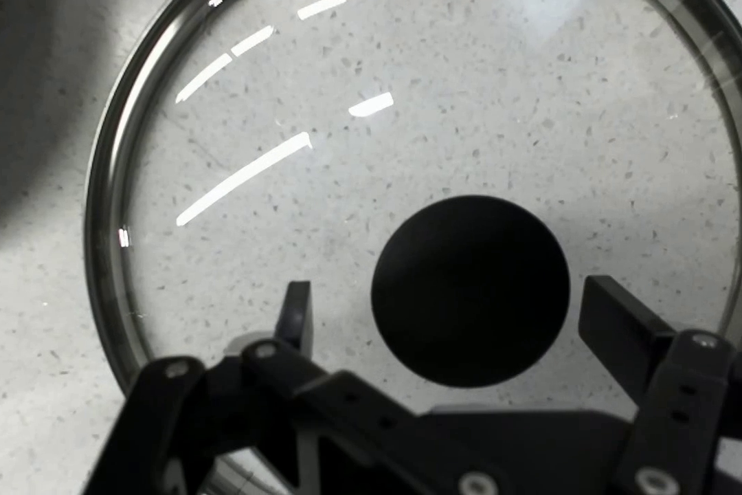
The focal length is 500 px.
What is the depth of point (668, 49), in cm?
20.0
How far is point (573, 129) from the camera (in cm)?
20.4
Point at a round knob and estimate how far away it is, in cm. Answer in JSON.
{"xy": [470, 293], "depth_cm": 15.2}
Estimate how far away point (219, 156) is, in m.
0.20
